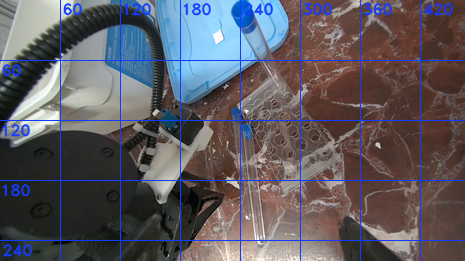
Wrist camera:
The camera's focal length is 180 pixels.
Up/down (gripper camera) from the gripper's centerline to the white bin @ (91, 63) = up
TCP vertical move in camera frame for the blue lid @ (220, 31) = up
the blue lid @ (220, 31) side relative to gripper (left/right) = left
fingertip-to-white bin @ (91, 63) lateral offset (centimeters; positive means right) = -23
